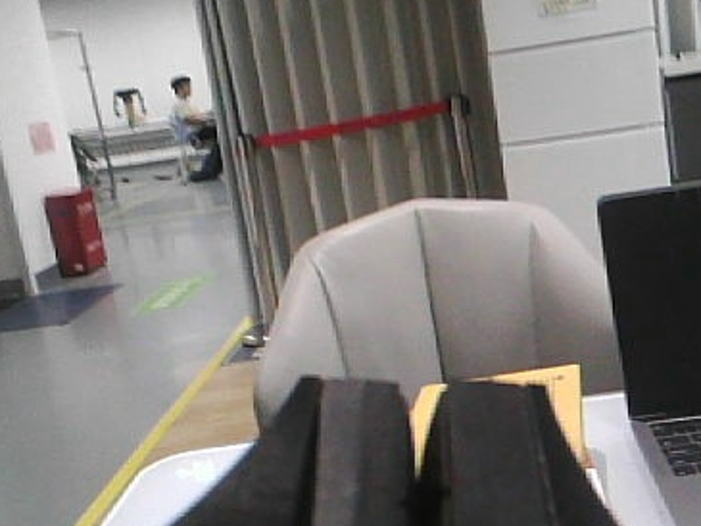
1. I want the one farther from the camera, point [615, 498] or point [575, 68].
point [575, 68]
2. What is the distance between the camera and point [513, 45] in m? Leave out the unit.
3.36
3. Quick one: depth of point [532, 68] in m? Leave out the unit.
3.37
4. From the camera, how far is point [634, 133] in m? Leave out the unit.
3.36
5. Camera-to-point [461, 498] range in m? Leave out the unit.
0.09
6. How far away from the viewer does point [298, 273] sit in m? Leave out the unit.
1.24
